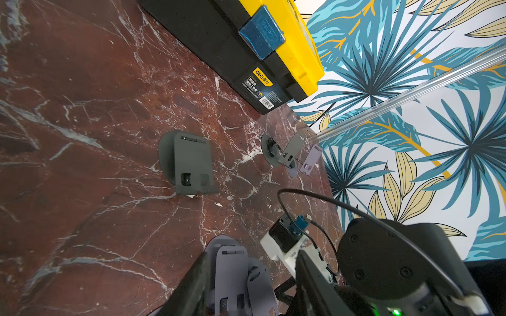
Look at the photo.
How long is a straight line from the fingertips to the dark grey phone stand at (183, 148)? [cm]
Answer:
approx. 18.3 cm
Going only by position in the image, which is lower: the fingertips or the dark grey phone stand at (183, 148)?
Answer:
the fingertips
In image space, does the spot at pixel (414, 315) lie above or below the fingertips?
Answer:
below
